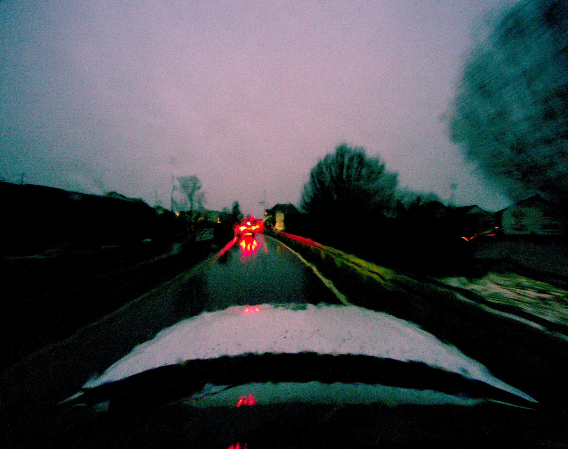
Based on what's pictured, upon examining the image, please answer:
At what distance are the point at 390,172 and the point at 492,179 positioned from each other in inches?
389

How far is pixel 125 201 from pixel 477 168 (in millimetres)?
22727

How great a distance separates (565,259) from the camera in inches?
144

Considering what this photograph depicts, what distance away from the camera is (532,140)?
11.7 feet

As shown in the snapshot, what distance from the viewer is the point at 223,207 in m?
25.3

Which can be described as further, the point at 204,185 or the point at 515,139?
the point at 204,185

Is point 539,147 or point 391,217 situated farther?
point 391,217

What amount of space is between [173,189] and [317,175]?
8.54 meters

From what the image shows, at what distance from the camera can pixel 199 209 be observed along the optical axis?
10.1 m

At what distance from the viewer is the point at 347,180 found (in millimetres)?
15399

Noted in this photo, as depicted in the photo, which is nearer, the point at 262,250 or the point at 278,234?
the point at 278,234

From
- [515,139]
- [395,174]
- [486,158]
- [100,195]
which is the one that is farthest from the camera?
[100,195]

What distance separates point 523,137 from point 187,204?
10777mm

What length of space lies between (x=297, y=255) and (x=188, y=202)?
18.4 ft

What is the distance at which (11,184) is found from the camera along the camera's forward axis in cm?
952

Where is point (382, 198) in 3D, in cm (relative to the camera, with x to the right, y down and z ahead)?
(584, -147, 1306)

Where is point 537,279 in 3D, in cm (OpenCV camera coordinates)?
(1573, 349, 1339)

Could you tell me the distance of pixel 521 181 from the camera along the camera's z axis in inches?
149

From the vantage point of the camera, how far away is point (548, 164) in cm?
319

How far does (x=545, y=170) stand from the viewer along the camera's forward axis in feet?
11.1

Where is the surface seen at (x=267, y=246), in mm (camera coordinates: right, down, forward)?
(-4209, 4630, 42566)

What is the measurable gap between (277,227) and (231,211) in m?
6.73

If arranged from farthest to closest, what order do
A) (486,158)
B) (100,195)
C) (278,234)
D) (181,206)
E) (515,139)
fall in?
(278,234), (100,195), (181,206), (486,158), (515,139)
